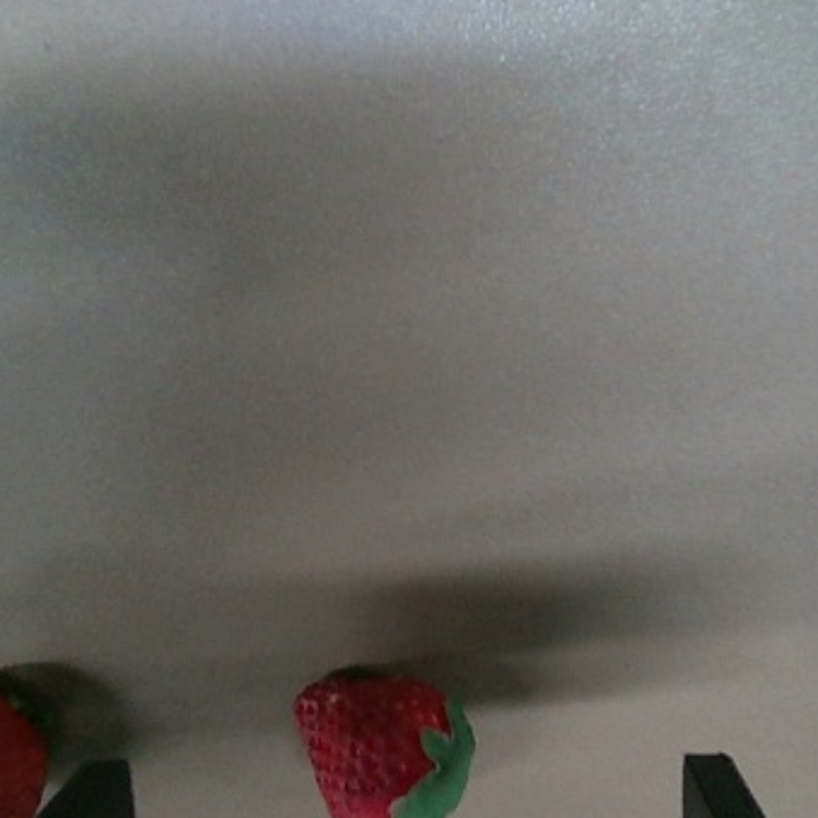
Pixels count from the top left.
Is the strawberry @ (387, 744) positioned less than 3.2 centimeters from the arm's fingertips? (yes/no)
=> Yes.
